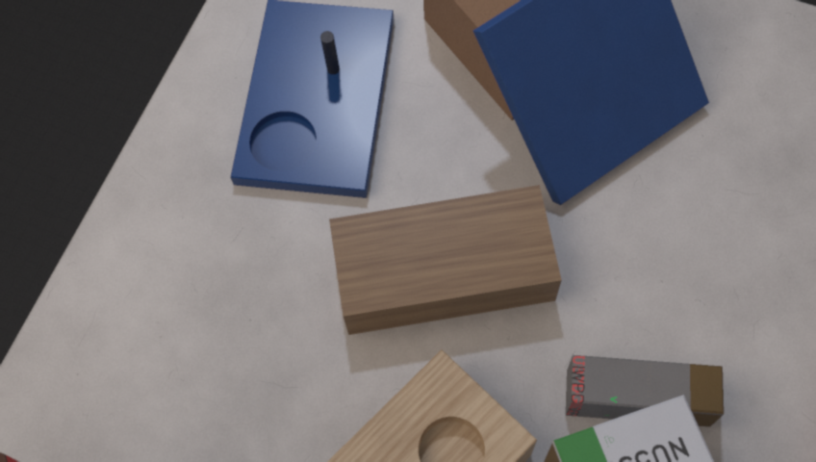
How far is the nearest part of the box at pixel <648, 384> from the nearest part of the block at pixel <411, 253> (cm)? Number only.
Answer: 3.2
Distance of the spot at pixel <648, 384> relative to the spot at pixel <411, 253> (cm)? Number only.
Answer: 11.2
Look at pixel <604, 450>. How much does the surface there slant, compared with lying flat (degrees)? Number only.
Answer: 0
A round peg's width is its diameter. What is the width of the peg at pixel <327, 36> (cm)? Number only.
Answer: 0.6
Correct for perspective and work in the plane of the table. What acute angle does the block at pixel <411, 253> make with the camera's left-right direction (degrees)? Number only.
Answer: 9
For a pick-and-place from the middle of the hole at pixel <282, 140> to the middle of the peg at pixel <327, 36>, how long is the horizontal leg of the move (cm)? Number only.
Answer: 4.5
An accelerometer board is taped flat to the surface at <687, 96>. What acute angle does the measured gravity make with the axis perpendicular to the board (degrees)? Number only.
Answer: 45
